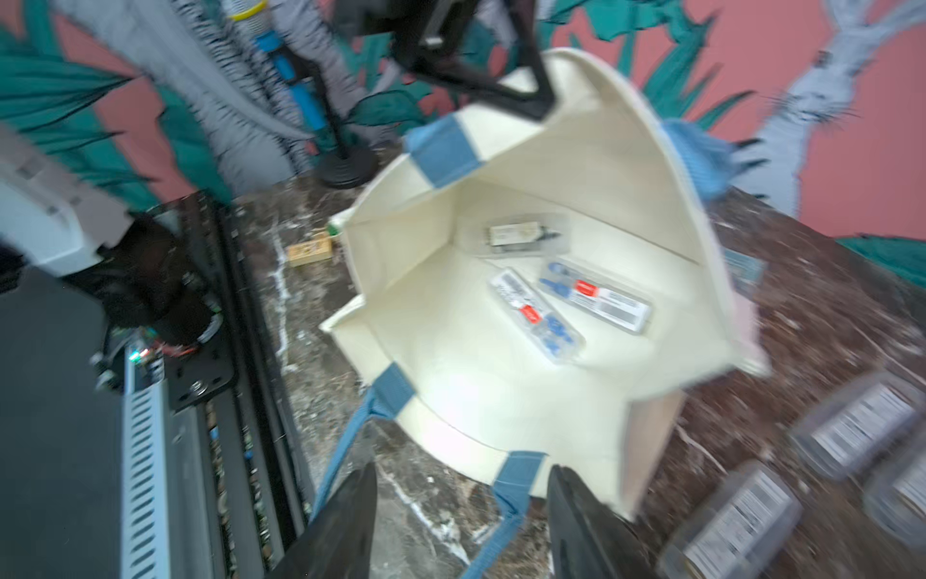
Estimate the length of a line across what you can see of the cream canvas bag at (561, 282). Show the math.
Physical size ≈ 27.4 cm
Endpoints: (415, 442), (680, 154)
Size in the image = √((680 - 415)² + (442 - 154)²) = 391 px
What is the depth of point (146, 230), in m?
0.323
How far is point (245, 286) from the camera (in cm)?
45.0
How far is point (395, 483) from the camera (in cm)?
30.5
